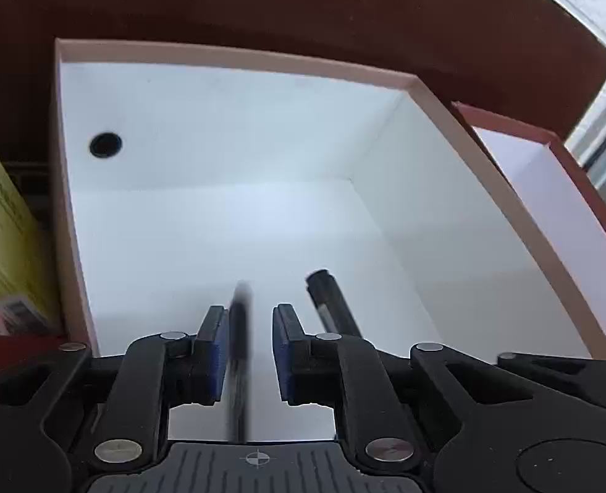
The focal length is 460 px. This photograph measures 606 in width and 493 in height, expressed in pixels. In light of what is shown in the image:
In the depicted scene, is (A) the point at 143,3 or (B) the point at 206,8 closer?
(A) the point at 143,3

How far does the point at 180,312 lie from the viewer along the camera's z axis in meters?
0.277

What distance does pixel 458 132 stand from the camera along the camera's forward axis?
322 mm

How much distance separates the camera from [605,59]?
1.507 ft

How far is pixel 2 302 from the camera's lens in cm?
18.5

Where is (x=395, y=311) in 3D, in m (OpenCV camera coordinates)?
(0.073, 0.051, 0.355)

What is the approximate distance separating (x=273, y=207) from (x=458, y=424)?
30.7cm

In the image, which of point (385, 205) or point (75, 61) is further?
point (385, 205)

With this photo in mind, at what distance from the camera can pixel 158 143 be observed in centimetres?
28.9

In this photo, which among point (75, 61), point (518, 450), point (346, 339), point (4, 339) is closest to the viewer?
point (518, 450)

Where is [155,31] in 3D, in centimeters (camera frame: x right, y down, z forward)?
(-8.6, -12.8, 24.4)

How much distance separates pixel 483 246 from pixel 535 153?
0.743ft

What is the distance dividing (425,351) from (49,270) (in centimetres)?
21.9

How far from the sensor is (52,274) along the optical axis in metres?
0.239

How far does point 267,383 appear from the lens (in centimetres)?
27.3

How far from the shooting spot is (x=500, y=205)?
0.302 metres

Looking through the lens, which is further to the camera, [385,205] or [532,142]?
[532,142]

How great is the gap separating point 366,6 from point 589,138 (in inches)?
25.57

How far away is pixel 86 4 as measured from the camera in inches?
8.24

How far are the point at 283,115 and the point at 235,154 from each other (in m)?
0.046

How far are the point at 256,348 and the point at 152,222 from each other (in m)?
0.112

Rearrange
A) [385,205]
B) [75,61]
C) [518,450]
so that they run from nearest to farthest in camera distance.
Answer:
[518,450] < [75,61] < [385,205]

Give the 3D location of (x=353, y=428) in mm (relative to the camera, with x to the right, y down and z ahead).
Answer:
(9, 29, 70)
